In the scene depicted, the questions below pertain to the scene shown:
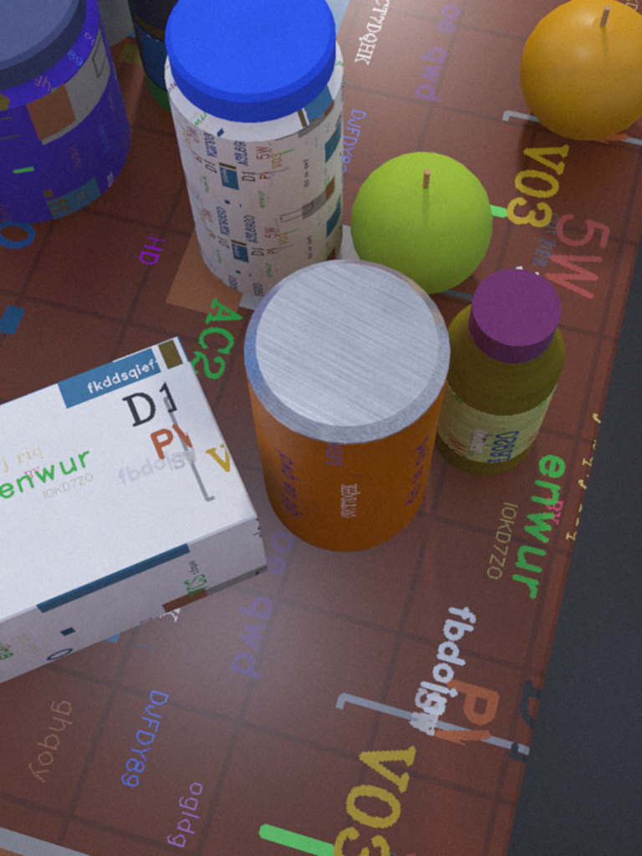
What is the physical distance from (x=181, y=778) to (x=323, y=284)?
19.4 centimetres

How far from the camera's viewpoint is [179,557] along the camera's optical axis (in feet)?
1.355

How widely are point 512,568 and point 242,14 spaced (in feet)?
0.765

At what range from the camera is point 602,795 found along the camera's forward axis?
1.331 m

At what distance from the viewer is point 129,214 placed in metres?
0.538

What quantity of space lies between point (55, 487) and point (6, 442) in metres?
0.026

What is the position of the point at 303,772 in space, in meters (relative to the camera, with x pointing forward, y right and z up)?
(0.440, -0.007, -0.129)

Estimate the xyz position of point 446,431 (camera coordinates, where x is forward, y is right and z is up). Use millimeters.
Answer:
(465, 50, -1)

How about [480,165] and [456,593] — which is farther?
[480,165]

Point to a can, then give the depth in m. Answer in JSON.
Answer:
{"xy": [346, 399], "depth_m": 0.366}

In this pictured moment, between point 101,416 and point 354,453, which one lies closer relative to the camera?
point 354,453

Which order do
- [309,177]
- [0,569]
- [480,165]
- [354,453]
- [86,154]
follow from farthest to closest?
1. [480,165]
2. [86,154]
3. [309,177]
4. [0,569]
5. [354,453]

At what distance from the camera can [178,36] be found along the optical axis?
15.99 inches

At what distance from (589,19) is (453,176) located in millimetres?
99

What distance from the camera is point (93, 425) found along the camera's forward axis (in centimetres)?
42.3

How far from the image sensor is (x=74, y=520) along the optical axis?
1.340ft

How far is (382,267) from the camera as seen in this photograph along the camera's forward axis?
1.267ft

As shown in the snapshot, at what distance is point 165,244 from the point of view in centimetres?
53.2
